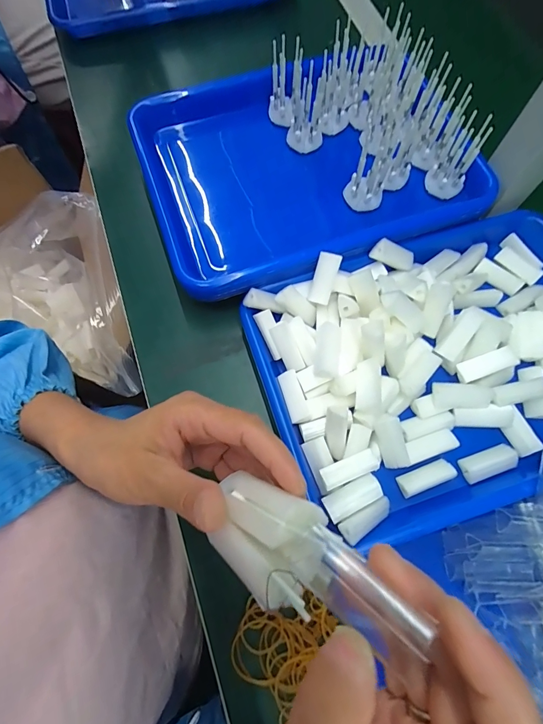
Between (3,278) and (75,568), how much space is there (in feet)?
1.841

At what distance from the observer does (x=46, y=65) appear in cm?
78.7

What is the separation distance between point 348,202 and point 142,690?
1.448 ft

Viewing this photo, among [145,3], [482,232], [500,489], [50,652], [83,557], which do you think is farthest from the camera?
[145,3]

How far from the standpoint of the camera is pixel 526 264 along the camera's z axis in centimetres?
36.7

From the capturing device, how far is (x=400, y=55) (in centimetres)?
38.6

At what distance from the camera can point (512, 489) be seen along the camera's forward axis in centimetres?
28.8

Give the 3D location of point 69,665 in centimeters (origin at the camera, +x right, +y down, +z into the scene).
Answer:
(-10.6, 16.0, 19.1)

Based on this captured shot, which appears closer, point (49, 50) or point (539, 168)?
point (539, 168)

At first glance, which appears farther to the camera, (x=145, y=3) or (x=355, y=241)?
(x=145, y=3)

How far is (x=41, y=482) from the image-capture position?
22.1 centimetres

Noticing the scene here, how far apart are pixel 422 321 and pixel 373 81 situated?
29.0cm

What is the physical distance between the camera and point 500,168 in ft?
1.225

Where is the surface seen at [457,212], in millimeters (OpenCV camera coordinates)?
(184, -148, 359)

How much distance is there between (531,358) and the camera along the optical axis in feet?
1.081

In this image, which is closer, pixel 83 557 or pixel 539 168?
pixel 83 557

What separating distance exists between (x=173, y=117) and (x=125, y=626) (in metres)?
0.484

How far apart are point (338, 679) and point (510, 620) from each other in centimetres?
23.4

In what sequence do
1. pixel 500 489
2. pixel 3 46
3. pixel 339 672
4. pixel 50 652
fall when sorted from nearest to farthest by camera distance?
pixel 339 672 < pixel 50 652 < pixel 500 489 < pixel 3 46

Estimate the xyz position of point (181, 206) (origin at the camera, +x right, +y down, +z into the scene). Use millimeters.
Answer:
(-94, -163, 381)

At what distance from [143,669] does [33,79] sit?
110.5 cm

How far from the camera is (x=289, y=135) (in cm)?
40.1

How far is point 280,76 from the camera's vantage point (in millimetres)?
374
